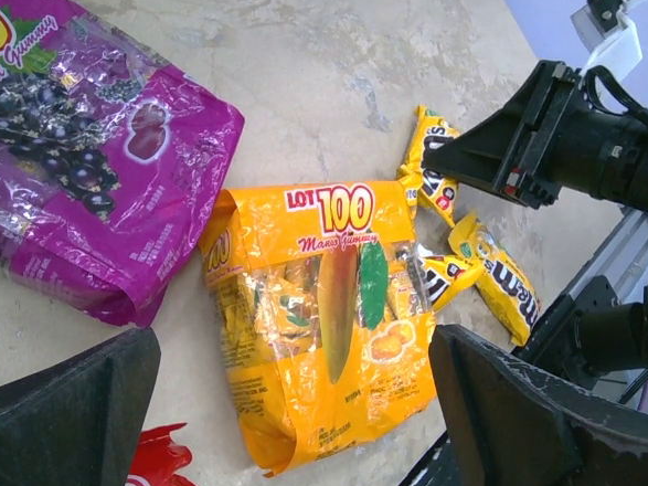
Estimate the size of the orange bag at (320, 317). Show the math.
Physical size ≈ 15.3 cm
Edges: (307, 184), (334, 452)
Apparent size = sqrt((334 - 307)^2 + (452 - 184)^2) = 269 px
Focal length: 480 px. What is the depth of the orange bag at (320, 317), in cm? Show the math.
Depth = focal length * physical size / apparent size = 480 * 15.3 / 269 = 27.3 cm
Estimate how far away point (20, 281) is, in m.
0.221
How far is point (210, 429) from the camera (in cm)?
27.8
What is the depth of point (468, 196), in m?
0.473
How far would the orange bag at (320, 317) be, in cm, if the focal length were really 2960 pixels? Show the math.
Depth = focal length * physical size / apparent size = 2960 * 15.3 / 269 = 168.4 cm
